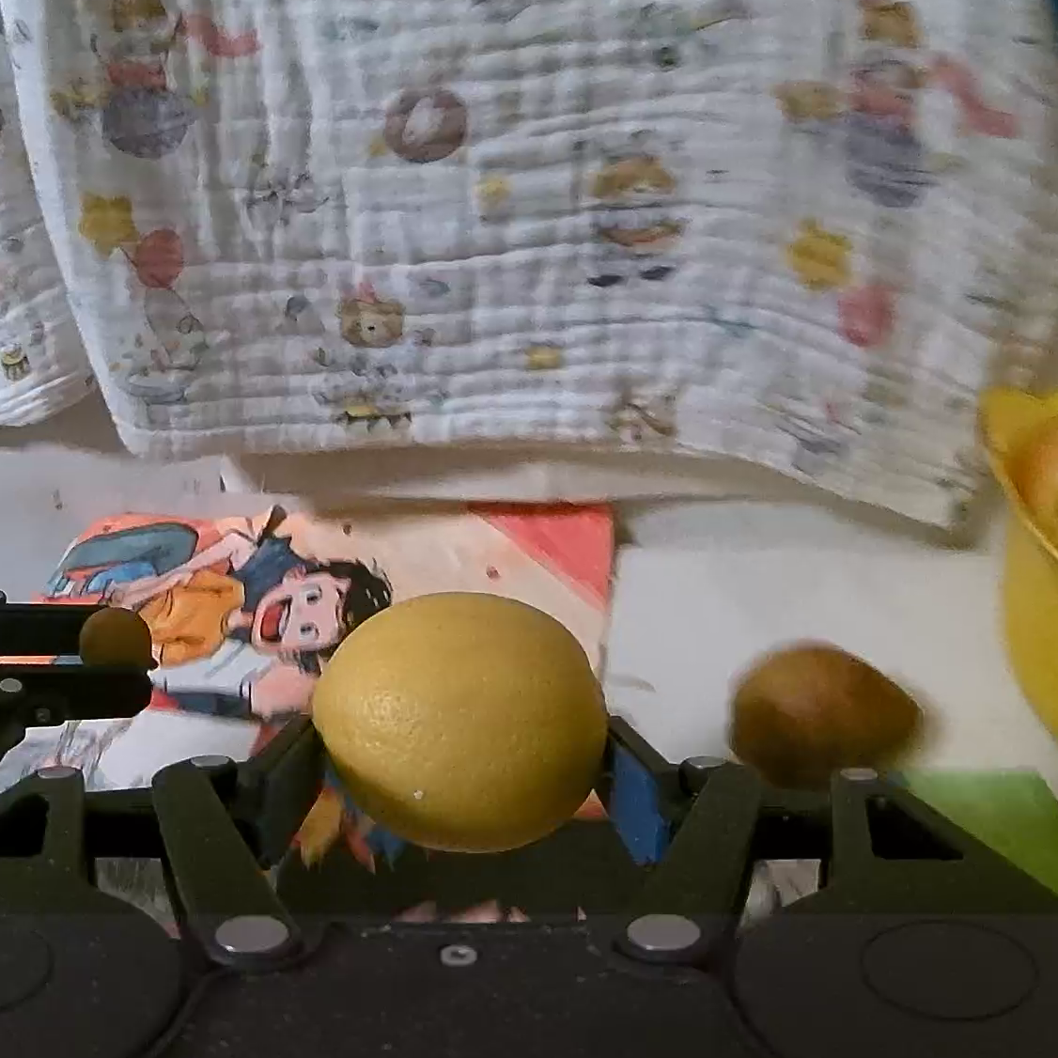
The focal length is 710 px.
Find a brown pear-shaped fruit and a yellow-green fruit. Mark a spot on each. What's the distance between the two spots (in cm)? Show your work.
Brown pear-shaped fruit: pixel (814, 709), depth ≈ 20.9 cm
Yellow-green fruit: pixel (458, 713), depth ≈ 11.9 cm
Gap across the image ≈ 12.0 cm
Depth gap = 20.9 − 11.9 = 9.0 cm
Distance = √(gap across the image² + depth gap²) = √(12.0² + 9.0²) = 15.0 cm
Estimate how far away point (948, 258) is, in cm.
20.5
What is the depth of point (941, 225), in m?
0.199
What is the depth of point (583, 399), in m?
0.300
